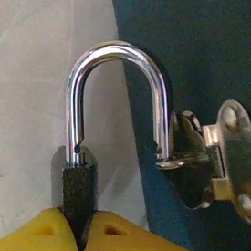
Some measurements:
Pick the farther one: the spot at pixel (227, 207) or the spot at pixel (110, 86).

Of the spot at pixel (227, 207) and the spot at pixel (110, 86), the camera is farther from the spot at pixel (110, 86).

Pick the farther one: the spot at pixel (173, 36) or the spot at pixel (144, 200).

Of the spot at pixel (173, 36) and the spot at pixel (144, 200), the camera is farther from the spot at pixel (144, 200).

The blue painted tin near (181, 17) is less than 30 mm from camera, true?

Nope.

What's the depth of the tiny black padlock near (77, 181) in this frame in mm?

The tiny black padlock near (77, 181) appears at a camera distance of 90 mm.

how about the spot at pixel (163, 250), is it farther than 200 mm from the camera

Nope.

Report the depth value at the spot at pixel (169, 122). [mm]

From the viewpoint of this photo, the spot at pixel (169, 122) is 86 mm away.

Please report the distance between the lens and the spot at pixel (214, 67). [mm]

In this image, the depth of the spot at pixel (214, 67) is roughly 72 mm.

